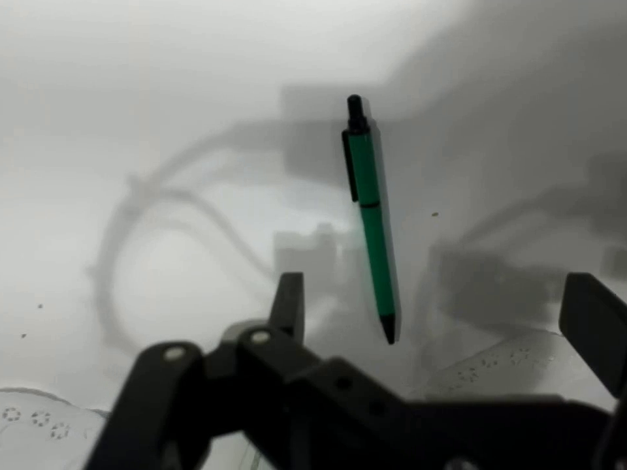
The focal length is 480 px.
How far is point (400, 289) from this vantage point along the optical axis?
0.888ft

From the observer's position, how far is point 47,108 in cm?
25.1

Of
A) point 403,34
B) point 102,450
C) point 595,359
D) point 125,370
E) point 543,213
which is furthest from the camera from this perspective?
point 125,370

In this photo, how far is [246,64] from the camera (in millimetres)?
232

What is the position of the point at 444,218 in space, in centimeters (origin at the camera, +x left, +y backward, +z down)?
(-7.0, -25.1, -0.9)

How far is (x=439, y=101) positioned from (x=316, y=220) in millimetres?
88

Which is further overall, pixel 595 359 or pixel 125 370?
pixel 125 370

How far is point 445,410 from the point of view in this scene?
9.1 centimetres

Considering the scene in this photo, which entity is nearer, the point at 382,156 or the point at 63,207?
the point at 382,156

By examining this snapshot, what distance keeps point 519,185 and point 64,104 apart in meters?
0.234

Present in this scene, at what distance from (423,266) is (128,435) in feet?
0.661

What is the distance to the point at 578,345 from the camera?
0.474ft

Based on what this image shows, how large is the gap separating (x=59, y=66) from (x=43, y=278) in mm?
124

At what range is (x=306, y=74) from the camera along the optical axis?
0.755 feet

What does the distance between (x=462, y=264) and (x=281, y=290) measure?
0.490ft

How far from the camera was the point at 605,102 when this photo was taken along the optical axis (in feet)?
0.723

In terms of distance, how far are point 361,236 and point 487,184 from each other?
0.071 m

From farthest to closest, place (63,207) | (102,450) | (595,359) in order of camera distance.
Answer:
(63,207) → (595,359) → (102,450)

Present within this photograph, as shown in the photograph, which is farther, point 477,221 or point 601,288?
point 477,221

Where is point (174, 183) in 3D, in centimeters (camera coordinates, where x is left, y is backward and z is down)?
(7.3, -25.9, -2.7)

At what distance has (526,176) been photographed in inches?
9.38

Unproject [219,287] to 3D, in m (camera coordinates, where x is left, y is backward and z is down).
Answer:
(0.054, -0.282, 0.031)

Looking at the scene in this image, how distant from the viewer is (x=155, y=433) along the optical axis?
0.283ft
